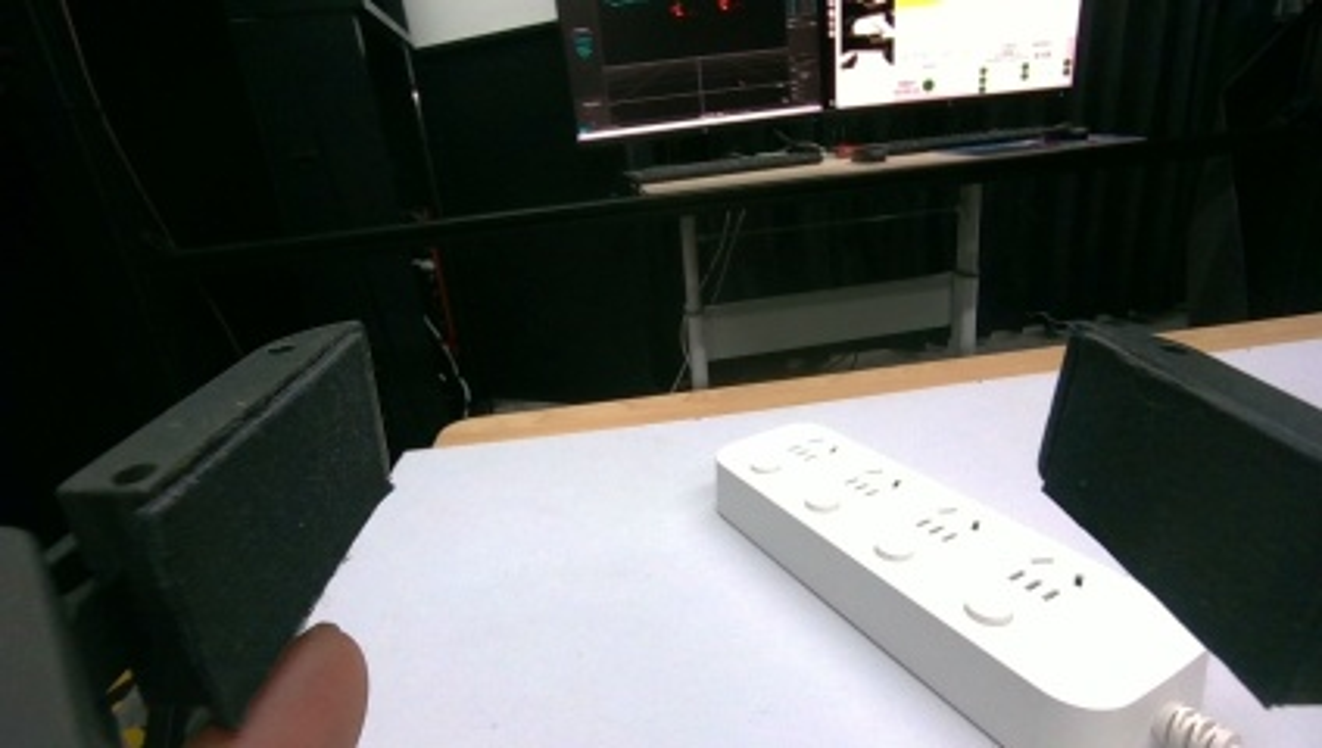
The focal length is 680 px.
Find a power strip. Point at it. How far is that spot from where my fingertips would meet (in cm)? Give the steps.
Where the fingertips would meet: pixel (721, 386), depth ~ 11.2 cm
Power strip: pixel (1027, 631), depth ~ 21.6 cm
Forward = object depth - fingertip depth = 21.6 - 11.2 = 10.4 cm
Right of the fingertips ~ 10.8 cm
Down from the fingertips ~ 8.0 cm
Straight-line distance = sqrt(forward**2 + right**2 + down**2) = sqrt(10.4**2 + 10.8**2 + 8.0**2) = 17.0 cm
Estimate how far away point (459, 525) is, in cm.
37.2
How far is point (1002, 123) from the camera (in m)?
2.119
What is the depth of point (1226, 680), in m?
0.225
